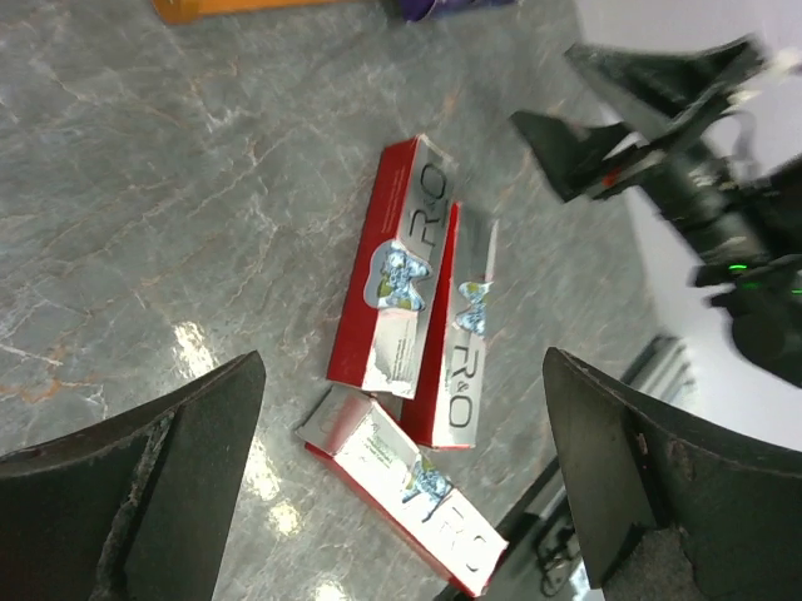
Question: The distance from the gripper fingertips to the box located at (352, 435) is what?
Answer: 182 mm

